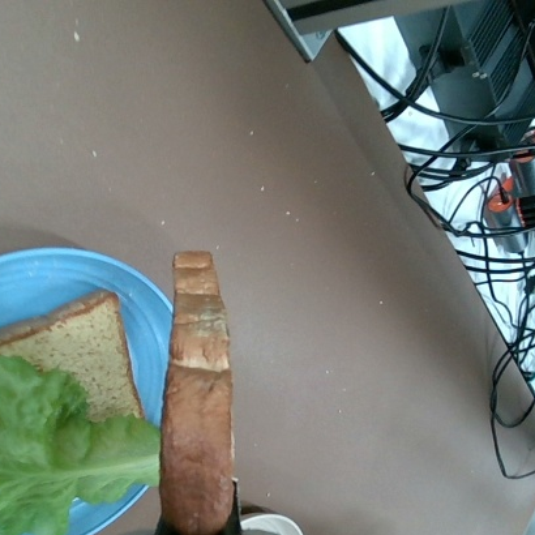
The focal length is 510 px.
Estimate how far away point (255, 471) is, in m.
0.478
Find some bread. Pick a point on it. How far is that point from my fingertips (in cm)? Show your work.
Where the fingertips would meet: at (203, 509), depth ≈ 16.4 cm
Bread: at (197, 440), depth ≈ 11.3 cm
Forward = object depth − fingertip depth = 11.3 − 16.4 = -5.1 cm
Right of the fingertips ≈ 0.2 cm
Down from the fingertips ≈ -3.5 cm
Straight-line distance = √(forward² + right² + down²) = √((-5.1)² + 0.2² + (-3.5)²) = 6.2 cm
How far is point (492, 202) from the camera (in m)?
0.649
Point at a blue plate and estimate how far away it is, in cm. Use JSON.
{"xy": [3, 290], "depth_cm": 27.8}
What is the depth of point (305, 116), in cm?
40.5
